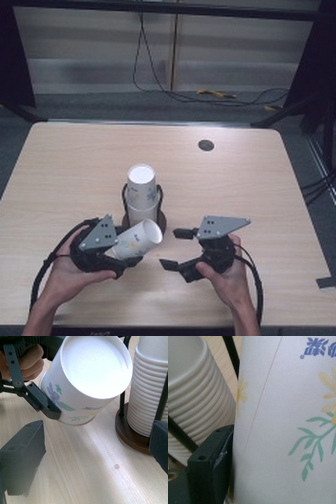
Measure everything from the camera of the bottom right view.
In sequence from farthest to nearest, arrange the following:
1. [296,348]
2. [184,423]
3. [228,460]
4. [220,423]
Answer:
1. [220,423]
2. [184,423]
3. [228,460]
4. [296,348]

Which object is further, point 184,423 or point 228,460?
point 184,423

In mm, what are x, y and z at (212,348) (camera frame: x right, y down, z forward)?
(-74, -135, 367)

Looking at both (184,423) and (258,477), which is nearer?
(258,477)

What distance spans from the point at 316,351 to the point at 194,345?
8.4 centimetres

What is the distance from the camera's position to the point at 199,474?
0.06m

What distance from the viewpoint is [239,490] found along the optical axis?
0.07 meters

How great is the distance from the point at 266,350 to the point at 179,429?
0.08 m

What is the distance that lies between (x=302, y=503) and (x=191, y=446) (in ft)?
0.28

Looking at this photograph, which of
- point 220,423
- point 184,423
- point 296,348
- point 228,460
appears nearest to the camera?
point 296,348

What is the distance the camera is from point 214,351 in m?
0.36

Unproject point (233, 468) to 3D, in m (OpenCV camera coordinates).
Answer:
(-0.007, 0.019, 0.075)

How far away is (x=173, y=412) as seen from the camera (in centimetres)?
11.8

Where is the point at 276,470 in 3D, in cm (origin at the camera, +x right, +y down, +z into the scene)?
(0.8, 1.6, 6.0)

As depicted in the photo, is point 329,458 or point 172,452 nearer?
point 329,458

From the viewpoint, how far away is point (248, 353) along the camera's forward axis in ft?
0.22

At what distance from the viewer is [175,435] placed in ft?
0.37

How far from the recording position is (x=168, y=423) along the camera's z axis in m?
0.11

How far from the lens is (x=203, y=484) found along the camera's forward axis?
0.214 feet

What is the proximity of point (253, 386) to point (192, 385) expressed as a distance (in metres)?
0.06

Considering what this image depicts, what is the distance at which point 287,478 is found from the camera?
59mm

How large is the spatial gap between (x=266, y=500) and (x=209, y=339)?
395 mm
